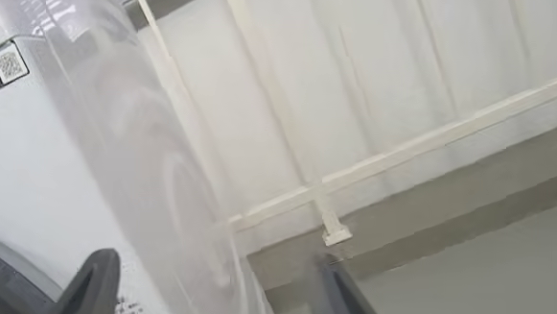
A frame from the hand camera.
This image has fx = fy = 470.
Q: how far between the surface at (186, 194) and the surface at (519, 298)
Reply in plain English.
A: Looks like 0.685 m.
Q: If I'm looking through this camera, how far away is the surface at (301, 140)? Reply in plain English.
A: 1.145 m from the camera.
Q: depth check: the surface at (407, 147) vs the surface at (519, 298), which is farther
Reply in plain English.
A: That's the surface at (407, 147).
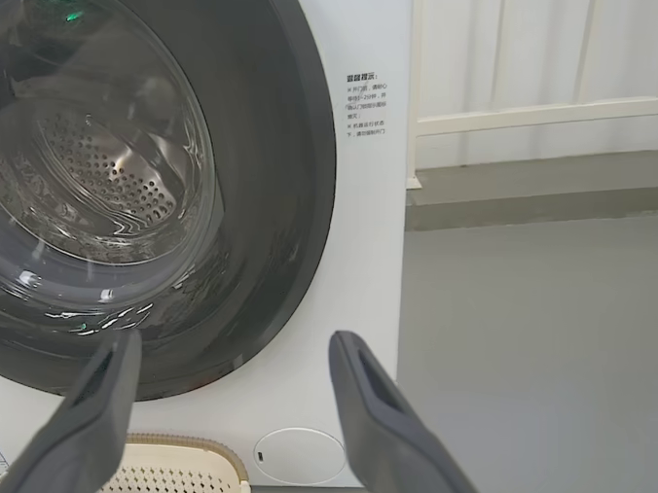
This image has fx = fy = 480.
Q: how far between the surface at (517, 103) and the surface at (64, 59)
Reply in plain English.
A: Looks like 1.097 m.
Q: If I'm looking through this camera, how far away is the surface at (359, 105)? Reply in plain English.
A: 0.373 m from the camera.
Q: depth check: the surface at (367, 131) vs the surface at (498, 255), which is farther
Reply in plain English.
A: That's the surface at (498, 255).
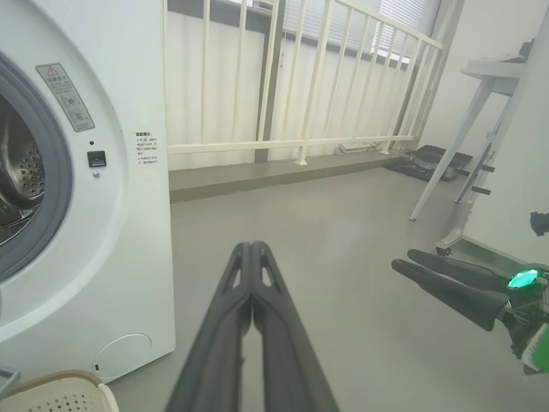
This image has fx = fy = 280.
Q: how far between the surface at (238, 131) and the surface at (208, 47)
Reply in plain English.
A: Looks like 0.432 m.
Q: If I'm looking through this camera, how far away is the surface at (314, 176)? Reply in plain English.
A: 1.726 m from the camera.
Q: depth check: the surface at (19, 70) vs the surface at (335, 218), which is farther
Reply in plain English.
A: That's the surface at (335, 218).
